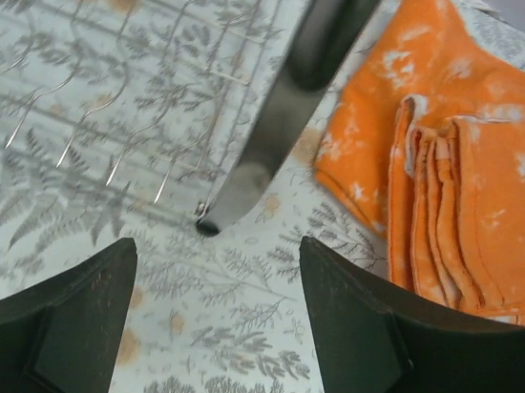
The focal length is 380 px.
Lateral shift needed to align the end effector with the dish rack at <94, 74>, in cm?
Left: 11.4cm.

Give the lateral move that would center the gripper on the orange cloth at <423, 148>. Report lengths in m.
Right: 0.167m.

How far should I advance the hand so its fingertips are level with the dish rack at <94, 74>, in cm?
21.9cm.

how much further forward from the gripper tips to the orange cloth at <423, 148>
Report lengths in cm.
14.8cm.

